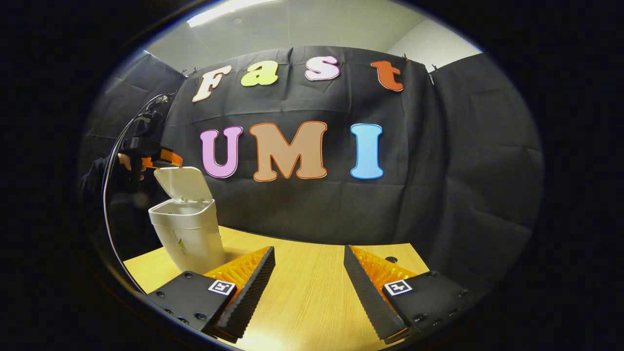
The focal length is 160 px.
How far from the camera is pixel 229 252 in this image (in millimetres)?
603

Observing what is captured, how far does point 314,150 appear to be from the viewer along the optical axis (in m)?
0.72

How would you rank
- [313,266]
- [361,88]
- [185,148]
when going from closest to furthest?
[313,266], [361,88], [185,148]

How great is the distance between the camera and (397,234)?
0.72 meters

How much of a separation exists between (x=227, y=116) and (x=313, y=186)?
2.181 ft

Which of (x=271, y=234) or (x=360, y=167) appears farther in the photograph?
(x=271, y=234)

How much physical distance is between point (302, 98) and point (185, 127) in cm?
84.1

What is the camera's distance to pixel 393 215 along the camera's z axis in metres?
0.71

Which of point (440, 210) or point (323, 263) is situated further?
point (440, 210)

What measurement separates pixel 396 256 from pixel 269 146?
0.81 meters

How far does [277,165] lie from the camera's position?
75.3 centimetres

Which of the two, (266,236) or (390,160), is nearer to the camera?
(390,160)

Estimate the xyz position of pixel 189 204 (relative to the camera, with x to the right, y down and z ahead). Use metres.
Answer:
(-0.439, 0.059, 0.481)

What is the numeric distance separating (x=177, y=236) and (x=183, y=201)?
21.5 cm

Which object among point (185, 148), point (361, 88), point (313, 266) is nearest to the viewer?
point (313, 266)

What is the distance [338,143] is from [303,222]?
1.512ft

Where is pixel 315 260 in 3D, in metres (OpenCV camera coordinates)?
(0.031, 0.313, 0.586)

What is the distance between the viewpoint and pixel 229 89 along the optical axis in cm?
72.3

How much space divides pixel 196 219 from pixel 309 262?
446mm

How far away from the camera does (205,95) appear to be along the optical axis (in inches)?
29.67

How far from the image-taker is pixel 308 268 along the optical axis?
0.53 metres

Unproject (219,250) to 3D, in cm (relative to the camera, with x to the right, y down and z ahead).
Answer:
(-31.1, 23.7, 46.9)

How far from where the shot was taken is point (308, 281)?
1.482 ft
